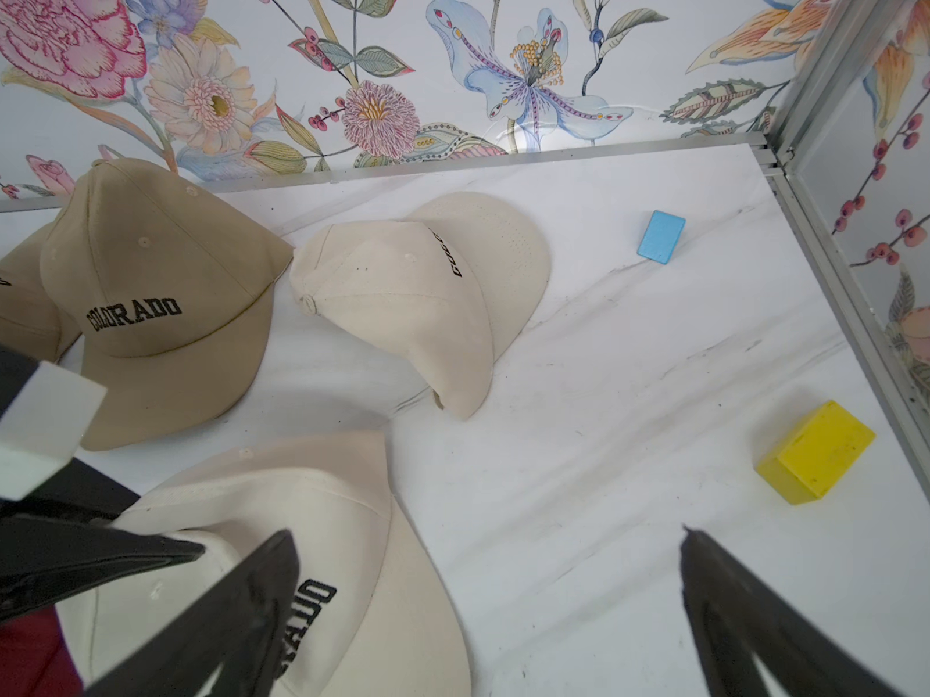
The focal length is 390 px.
**If the camera image is displayed rotated a half-turn, which side, right or left, would the blue block at pixel (661, 236) be on relative to the yellow block at pixel (815, 451)?**
right

**Should a planner that only sees the left half of the picture be able to grasp the blue block at pixel (661, 236)?**
no

**Could the gripper sweep through the whole right half of the photo and hit the yellow block at pixel (815, 451)?**
yes

